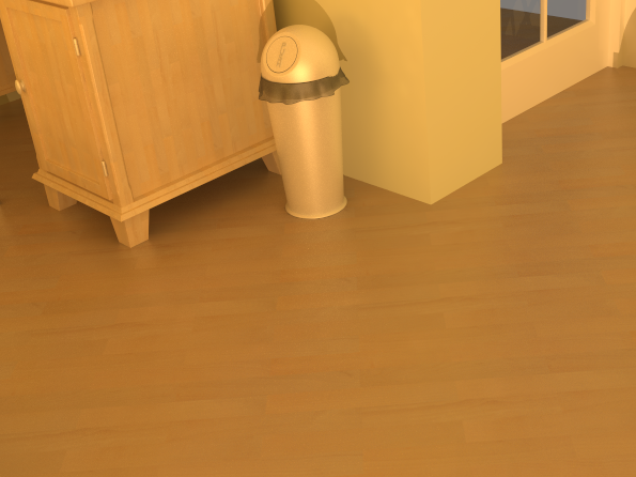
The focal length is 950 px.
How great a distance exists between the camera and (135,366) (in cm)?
217

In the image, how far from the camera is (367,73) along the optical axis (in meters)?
2.69

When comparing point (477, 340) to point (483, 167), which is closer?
point (477, 340)

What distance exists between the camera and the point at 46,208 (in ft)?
9.72

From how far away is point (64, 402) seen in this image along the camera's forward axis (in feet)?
6.83

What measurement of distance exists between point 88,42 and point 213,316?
2.49ft

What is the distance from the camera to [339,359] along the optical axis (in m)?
2.11

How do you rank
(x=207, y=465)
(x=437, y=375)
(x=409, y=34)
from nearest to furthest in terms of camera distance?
(x=207, y=465) < (x=437, y=375) < (x=409, y=34)

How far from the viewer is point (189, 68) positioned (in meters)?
2.66

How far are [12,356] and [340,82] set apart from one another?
43.2 inches

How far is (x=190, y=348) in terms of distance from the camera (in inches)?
87.1

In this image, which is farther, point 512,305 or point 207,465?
point 512,305

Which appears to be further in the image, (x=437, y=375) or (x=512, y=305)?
(x=512, y=305)

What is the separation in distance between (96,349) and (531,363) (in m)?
1.00

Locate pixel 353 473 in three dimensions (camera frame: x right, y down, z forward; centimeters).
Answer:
(7, 44, 179)

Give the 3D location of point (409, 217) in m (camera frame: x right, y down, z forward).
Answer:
(0.26, -0.06, 2.66)

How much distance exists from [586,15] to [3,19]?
199 cm

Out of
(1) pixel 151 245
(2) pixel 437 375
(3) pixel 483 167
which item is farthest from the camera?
(3) pixel 483 167

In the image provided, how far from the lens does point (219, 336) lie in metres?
2.24

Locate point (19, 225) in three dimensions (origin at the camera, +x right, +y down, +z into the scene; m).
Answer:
(-0.90, -0.04, 2.88)

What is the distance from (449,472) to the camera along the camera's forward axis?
1766 mm

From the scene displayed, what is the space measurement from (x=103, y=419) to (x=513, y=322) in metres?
0.93

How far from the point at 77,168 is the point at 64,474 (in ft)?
3.55
